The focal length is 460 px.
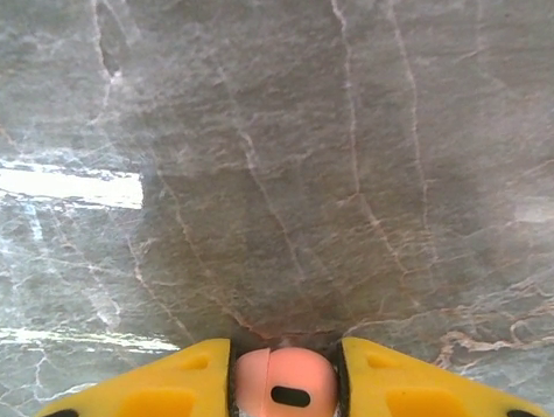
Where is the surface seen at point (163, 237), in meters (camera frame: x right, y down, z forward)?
(-0.020, 0.005, 0.081)

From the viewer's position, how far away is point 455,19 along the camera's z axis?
0.207ft

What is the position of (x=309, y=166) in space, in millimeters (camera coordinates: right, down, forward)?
(5, -7, 74)

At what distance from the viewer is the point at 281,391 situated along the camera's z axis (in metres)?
0.086

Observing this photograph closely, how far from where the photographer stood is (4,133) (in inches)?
2.81

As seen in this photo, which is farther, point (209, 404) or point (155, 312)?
point (155, 312)

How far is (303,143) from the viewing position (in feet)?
0.237

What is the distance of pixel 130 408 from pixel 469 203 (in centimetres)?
6.4

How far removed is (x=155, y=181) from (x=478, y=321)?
0.221 feet

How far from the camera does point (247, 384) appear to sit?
3.47 inches

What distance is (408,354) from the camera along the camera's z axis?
9.4cm

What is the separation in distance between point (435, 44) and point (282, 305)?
0.053 metres

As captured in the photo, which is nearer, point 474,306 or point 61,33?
point 61,33

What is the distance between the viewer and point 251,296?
3.42 inches

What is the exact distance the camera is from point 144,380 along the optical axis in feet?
0.242

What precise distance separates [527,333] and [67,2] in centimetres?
10.1
